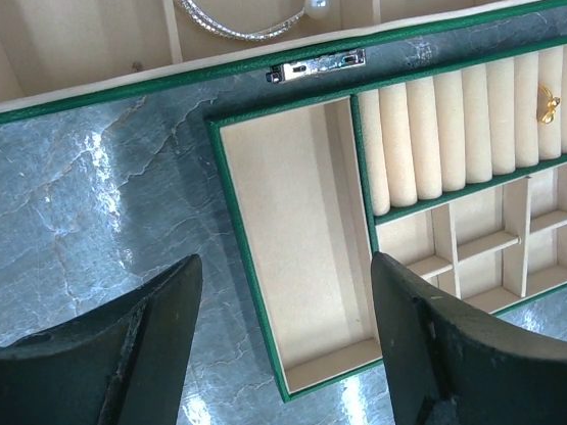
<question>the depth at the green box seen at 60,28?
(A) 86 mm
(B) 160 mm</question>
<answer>(B) 160 mm</answer>
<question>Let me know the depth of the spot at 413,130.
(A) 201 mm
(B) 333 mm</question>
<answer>(A) 201 mm</answer>
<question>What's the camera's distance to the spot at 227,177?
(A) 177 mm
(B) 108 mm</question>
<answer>(A) 177 mm</answer>
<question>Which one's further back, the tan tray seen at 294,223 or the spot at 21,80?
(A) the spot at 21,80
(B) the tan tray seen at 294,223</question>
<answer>(B) the tan tray seen at 294,223</answer>
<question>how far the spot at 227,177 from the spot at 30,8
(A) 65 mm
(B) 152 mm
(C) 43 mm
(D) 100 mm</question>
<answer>(D) 100 mm</answer>
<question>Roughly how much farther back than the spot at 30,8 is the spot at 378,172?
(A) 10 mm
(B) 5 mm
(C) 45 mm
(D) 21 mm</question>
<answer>(C) 45 mm</answer>
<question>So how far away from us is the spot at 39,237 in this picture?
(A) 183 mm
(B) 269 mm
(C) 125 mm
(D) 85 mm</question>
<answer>(A) 183 mm</answer>
